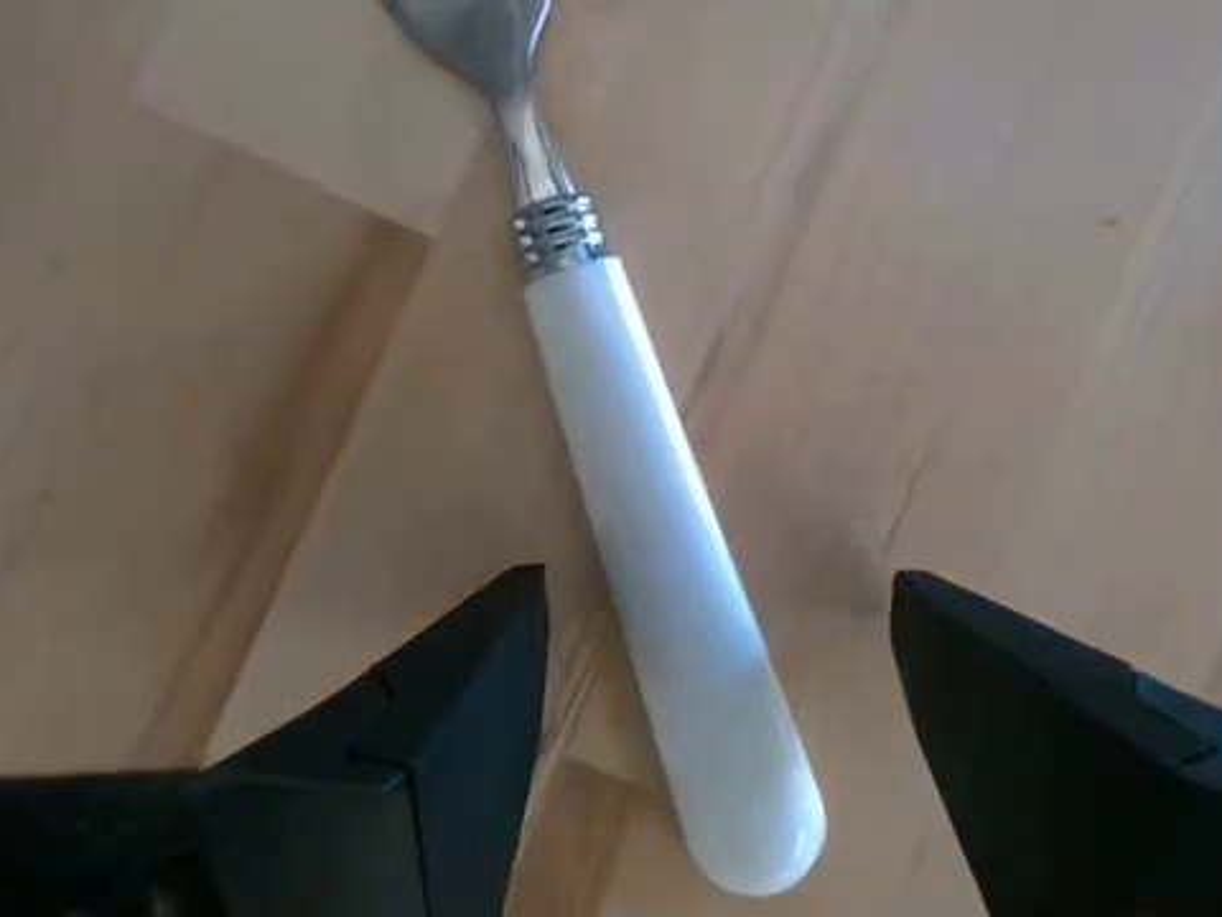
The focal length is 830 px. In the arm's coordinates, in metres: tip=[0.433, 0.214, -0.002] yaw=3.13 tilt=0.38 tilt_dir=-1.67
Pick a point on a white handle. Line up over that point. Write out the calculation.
White handle: pixel (716, 709)
Where the gripper would land: (740, 599)
Error right in the picture ~ -0.004 m
Error up in the picture ~ -0.013 m
Picture right, in the arm's axes = (cos(yaw), sin(yaw)) = (cos(3.13), sin(3.13)) = (-1.000, 0.012)
Picture up, in the arm's axes = (-sin(yaw), cos(yaw)) = (-0.012, -1.000)
Move = error right * picture right + error up * picture up = -0.004 * (-1.000, 0.012) + (-0.013) * (-0.012, -1.000) = (0.004, 0.013) m
Goal = tip + move = (0.433, 0.214) + (0.004, 0.013) = (0.437, 0.227) m
Distance to move = sqrt(0.004**2 + 0.013**2) = 0.014 m
Lined up to begin with (within 0.02 m)? 0.014 < 0.02, so yes
